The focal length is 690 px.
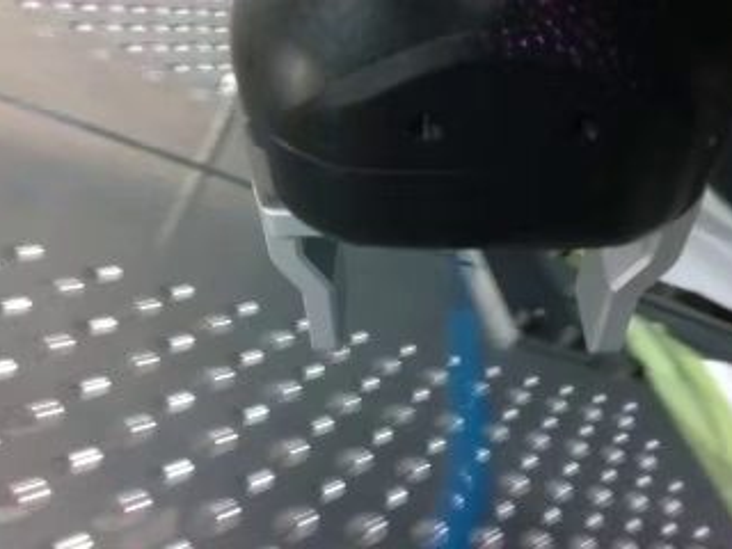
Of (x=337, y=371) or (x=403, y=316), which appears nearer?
(x=337, y=371)

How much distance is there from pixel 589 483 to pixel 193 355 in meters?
0.14

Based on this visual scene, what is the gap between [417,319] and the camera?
0.847 feet

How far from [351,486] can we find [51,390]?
76mm

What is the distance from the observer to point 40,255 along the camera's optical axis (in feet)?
0.62

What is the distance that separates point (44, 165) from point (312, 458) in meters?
0.12

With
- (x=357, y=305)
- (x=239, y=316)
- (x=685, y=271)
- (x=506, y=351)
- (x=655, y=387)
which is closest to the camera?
(x=239, y=316)

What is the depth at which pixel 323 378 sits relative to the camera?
207 mm

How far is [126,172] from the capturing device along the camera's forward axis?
0.23 metres

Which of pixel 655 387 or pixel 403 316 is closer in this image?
pixel 403 316

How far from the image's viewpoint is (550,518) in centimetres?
21.3

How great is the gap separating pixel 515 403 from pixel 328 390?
0.08 meters

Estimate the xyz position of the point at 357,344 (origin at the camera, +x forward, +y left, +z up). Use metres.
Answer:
(0.229, 0.003, -0.023)

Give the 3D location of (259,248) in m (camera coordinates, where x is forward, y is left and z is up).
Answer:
(0.240, 0.036, 0.009)

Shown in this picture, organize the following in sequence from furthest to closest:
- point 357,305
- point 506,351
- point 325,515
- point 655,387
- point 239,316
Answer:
point 655,387, point 506,351, point 357,305, point 239,316, point 325,515

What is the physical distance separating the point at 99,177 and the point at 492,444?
15.2cm

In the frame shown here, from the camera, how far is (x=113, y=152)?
0.780 feet

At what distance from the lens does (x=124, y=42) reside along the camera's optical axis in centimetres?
29.9

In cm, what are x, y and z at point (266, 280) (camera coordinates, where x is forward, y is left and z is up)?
(22.9, 3.2, -0.2)

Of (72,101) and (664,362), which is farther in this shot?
(664,362)

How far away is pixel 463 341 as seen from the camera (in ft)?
0.86

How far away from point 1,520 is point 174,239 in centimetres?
10.4

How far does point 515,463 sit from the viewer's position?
0.23 metres
